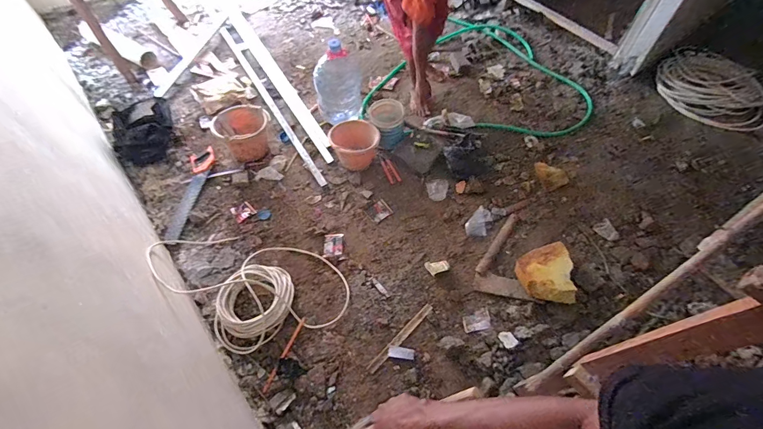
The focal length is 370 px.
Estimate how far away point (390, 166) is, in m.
1.880
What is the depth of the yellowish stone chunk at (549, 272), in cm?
152.3
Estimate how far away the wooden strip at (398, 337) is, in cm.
148.1
